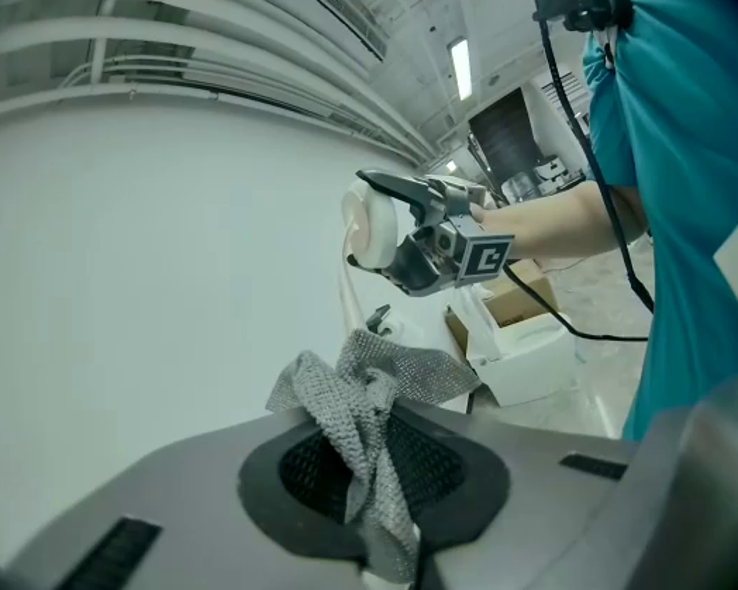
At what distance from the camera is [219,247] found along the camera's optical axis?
1.897ft

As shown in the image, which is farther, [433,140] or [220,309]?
[433,140]

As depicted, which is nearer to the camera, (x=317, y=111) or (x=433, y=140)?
(x=317, y=111)

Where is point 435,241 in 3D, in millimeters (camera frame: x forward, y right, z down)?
(235, 77, -61)

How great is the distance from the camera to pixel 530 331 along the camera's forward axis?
1172 millimetres

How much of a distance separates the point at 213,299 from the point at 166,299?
0.125m

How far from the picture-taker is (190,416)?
35.7cm

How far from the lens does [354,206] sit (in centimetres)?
24.9

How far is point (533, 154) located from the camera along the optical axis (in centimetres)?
317.1

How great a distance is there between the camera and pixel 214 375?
1.442ft

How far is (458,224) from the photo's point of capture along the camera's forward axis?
211 millimetres

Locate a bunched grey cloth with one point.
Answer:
(361, 409)

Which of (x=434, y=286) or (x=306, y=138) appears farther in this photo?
(x=306, y=138)

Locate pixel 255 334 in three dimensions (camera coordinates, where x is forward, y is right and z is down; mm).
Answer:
(567, -329, 115)

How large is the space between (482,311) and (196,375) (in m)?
1.379

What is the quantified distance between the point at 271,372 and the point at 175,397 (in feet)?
0.849

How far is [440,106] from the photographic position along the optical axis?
2.414m

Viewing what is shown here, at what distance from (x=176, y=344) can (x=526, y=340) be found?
1.609 metres
